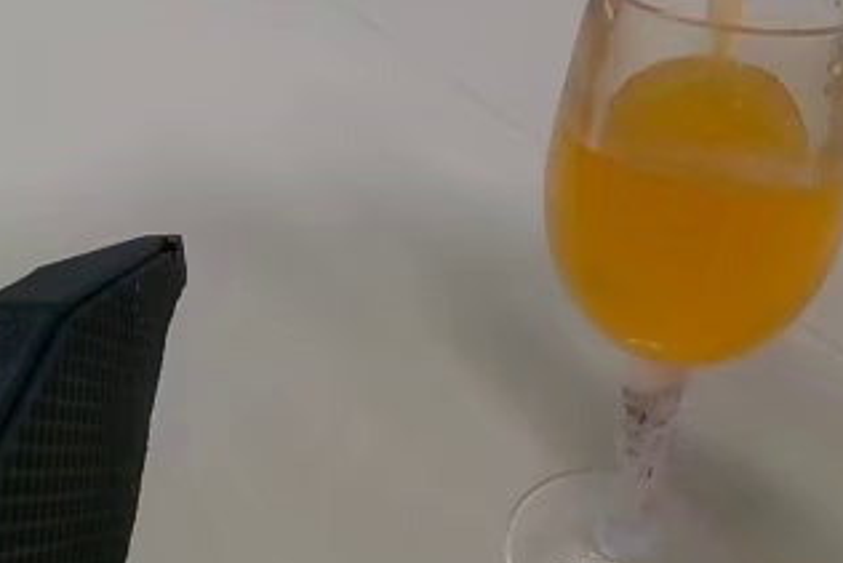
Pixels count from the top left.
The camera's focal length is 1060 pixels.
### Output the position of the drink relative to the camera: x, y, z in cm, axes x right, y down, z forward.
(6.0, 0.8, 22.8)

